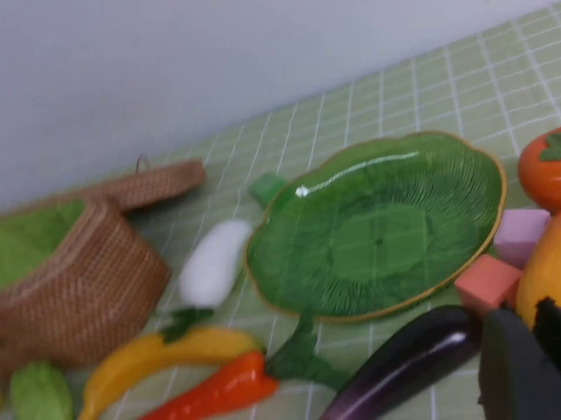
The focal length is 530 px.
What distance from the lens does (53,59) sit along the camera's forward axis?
2.874 feet

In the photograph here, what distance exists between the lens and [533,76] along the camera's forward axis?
0.588 meters

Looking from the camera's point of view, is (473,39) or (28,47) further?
(28,47)

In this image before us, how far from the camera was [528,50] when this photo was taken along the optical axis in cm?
63.3

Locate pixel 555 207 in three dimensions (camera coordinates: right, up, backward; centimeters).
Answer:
(21.2, 0.2, -39.7)

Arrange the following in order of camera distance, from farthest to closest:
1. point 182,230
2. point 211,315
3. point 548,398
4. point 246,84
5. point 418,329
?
point 246,84 → point 182,230 → point 211,315 → point 418,329 → point 548,398

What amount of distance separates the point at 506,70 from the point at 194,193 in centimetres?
44.6

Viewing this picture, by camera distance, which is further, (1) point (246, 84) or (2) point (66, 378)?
(1) point (246, 84)

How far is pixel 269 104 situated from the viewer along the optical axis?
2.858ft

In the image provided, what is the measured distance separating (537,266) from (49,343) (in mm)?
447

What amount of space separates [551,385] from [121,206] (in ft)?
1.959

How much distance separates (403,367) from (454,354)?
0.116 feet

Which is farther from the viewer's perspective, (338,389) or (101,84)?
(101,84)

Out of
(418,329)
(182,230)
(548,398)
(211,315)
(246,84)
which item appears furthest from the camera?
(246,84)

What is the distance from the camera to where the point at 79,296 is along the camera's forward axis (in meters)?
0.516

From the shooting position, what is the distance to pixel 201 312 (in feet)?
1.638

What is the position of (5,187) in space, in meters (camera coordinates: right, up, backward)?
(-0.547, 0.044, -1.105)

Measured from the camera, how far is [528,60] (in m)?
0.617

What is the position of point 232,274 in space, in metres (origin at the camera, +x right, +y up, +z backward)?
(-0.047, -0.064, -0.530)

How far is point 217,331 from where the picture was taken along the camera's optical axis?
1.557ft

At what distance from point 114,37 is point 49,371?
0.521 meters

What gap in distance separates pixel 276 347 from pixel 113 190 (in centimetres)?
28.9

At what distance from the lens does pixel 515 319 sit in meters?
0.100
